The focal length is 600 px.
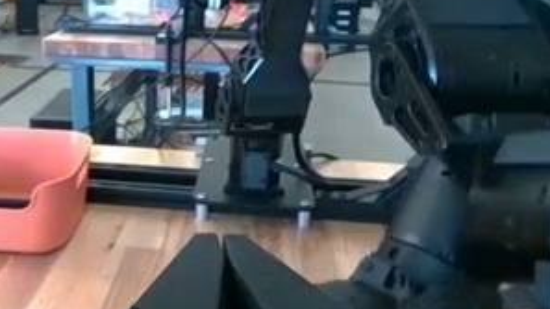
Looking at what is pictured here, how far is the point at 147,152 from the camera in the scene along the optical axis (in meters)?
0.766

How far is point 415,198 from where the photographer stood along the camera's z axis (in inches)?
12.16

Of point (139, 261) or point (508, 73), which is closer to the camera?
point (508, 73)

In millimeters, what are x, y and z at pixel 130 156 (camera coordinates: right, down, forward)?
(-184, 2, 743)

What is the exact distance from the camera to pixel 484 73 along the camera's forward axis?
300 mm

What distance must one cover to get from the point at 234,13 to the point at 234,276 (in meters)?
1.782

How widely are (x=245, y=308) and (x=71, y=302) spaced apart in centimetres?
43.4

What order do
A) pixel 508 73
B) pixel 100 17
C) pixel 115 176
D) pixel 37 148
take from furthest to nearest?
pixel 100 17 → pixel 115 176 → pixel 37 148 → pixel 508 73

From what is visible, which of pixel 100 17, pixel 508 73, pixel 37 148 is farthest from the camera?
pixel 100 17

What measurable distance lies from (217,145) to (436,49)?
1.582ft

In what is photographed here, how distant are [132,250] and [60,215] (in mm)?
78

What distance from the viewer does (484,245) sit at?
282mm

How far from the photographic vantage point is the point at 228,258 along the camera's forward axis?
0.304 feet

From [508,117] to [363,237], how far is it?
339mm

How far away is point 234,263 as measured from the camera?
0.091 metres

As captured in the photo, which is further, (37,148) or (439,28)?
(37,148)

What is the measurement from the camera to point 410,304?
0.981 feet

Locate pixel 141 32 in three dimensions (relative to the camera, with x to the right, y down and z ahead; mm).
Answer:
(-385, -351, 1688)

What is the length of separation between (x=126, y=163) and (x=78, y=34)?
106.1 centimetres

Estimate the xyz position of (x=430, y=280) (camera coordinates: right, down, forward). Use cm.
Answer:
(7.1, 5.9, 29.7)

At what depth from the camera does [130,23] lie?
1.766 m

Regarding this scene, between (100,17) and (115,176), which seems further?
(100,17)

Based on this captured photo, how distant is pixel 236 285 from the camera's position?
8.6 cm
